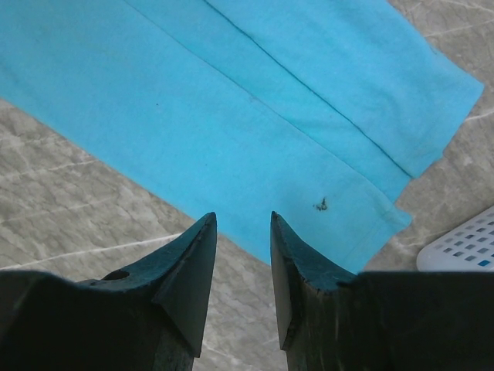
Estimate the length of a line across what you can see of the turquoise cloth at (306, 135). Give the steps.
Physical size ~ 31.1 cm
Edges: (63, 135), (450, 136)
Size in pixels = sqrt((450 - 63)**2 + (136 - 135)**2) = 387 px
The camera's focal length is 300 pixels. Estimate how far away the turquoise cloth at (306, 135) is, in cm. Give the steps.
Depth = focal length * physical size / size in pixels = 300 * 31.1 / 387 = 24.1 cm
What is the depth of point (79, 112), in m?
0.233
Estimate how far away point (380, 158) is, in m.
0.258
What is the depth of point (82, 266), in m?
0.259
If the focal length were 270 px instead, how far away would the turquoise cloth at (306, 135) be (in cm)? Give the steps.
Depth = focal length * physical size / size in pixels = 270 * 31.1 / 387 = 21.7 cm
